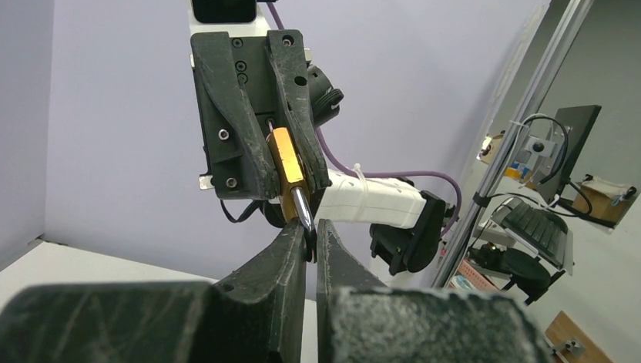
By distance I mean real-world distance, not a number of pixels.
Q1. Kindly provide the distance between the point at (x=554, y=130) and the point at (x=575, y=272).
A1. 2236 millimeters

Q2. How much distance lies between the point at (x=15, y=290) and the point at (x=511, y=38), point to point?
A2. 1194 millimeters

Q3. Straight-line distance, the point at (x=445, y=25) to the point at (x=301, y=217)?
A3. 776 millimeters

Q4. Check which of the point at (x=301, y=217) and the point at (x=15, y=290) is farther from the camera.
A4. the point at (x=15, y=290)

